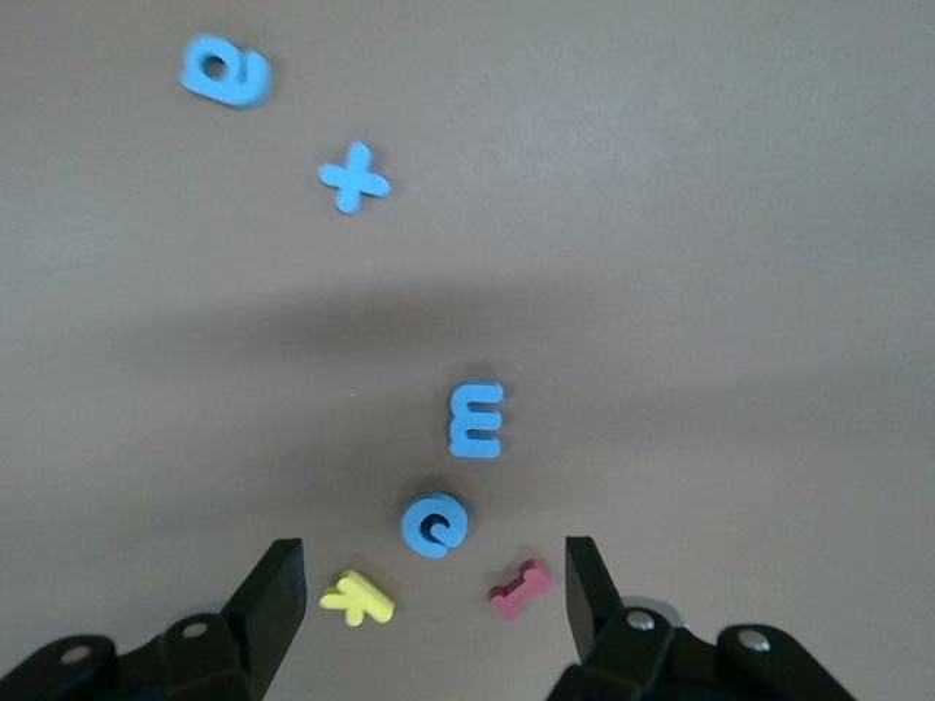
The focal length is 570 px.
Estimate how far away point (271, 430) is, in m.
0.278
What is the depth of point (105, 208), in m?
0.255
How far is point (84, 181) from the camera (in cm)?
25.3
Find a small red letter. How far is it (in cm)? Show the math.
Location: (519, 587)
Edge pixels: (495, 609), (546, 568)
Apparent size = √((546 − 495)² + (609 − 568)²) = 65 px
Real size ≈ 3.5 cm
Depth = focal length × real size / apparent size = 570 × 3.5 / 65 = 30.7 cm
